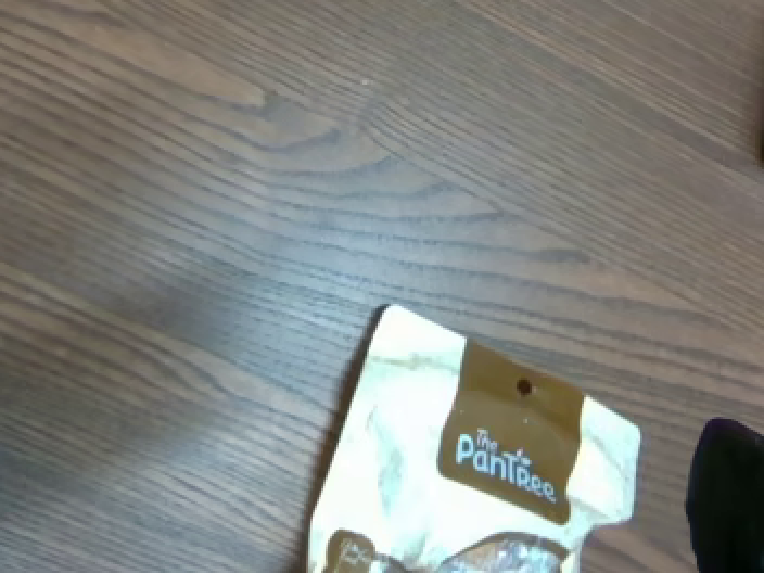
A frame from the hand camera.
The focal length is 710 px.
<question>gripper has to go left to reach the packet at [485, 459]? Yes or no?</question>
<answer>no</answer>
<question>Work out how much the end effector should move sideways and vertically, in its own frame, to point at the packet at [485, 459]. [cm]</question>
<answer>right: 8.1; down: 16.8</answer>
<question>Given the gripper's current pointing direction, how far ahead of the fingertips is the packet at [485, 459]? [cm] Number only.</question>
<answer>16.5</answer>
